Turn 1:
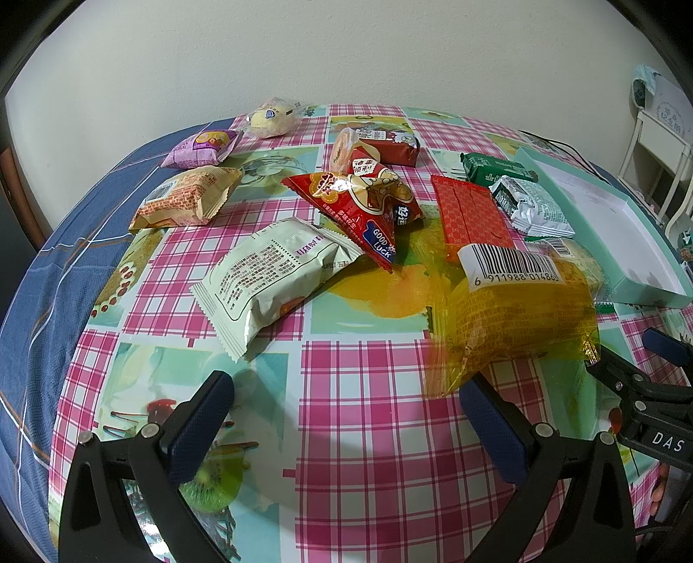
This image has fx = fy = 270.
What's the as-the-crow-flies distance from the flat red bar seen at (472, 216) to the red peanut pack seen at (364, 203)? 9 centimeters
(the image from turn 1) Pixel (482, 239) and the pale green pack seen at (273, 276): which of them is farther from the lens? pixel (482, 239)
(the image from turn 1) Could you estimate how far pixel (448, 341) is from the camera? 11 centimeters
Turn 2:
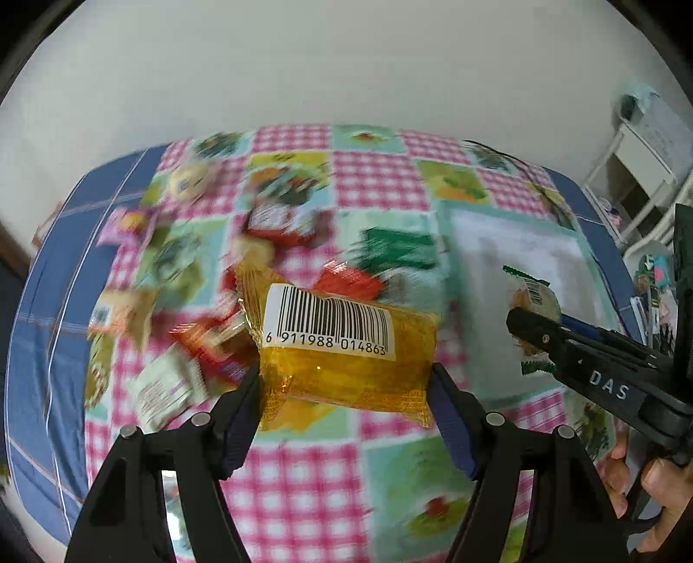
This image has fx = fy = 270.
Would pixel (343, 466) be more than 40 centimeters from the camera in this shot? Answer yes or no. no
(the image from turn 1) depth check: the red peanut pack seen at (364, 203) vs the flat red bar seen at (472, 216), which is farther the flat red bar
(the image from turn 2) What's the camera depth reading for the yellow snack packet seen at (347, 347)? 10 centimeters
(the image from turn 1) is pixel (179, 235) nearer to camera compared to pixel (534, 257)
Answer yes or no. no
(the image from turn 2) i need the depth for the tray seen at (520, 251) 30 centimeters
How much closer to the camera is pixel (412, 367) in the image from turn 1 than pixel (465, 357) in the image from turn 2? 12 centimeters
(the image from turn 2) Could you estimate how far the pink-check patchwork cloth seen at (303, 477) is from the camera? 17 centimeters
